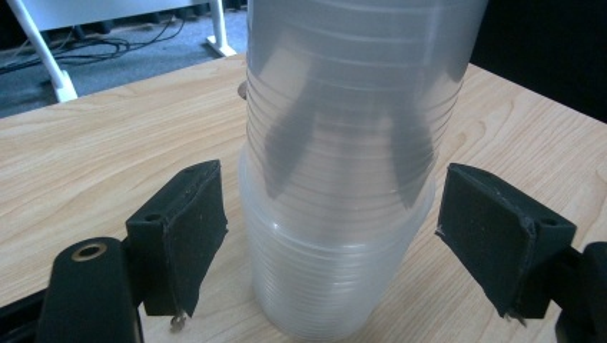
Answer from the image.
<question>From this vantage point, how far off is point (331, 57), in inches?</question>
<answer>2.5 inches</answer>
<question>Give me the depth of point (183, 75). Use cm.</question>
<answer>33.3 centimetres</answer>
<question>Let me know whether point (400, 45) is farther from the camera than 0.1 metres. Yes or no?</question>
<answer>no</answer>
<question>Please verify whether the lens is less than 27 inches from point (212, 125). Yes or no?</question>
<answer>yes</answer>
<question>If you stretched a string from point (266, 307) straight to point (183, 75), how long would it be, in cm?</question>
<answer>27.1 centimetres</answer>
